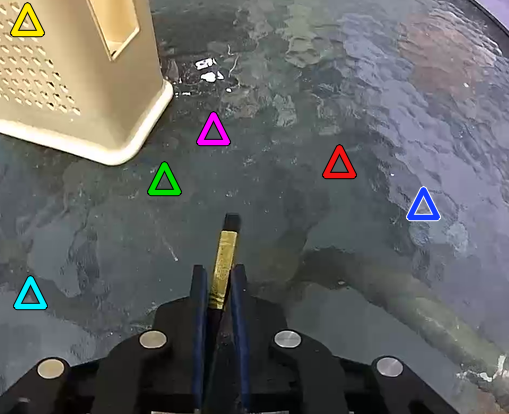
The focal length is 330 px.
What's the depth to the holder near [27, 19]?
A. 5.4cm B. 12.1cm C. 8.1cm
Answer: C.
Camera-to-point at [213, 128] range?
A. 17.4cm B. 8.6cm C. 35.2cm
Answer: A.
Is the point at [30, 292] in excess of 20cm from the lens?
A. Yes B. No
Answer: B.
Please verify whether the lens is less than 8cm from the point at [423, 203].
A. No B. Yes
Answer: A.
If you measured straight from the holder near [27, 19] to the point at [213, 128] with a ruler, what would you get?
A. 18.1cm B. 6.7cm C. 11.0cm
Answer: C.
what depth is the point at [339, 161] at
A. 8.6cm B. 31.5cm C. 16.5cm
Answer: C.
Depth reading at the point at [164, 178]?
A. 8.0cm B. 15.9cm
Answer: B.
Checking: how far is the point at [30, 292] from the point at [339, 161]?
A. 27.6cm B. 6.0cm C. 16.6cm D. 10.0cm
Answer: C.
